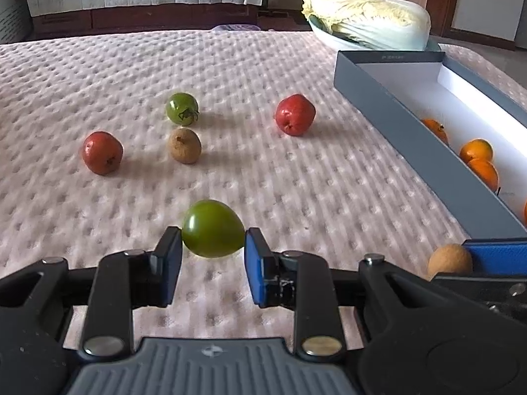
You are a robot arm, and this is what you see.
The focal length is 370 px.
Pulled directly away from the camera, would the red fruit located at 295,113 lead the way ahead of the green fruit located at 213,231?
Yes.
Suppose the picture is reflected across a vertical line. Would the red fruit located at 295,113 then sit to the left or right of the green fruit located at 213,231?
Left.
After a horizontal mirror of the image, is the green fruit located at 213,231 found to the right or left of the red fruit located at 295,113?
Right.
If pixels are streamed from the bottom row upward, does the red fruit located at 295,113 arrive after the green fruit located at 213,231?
Yes.
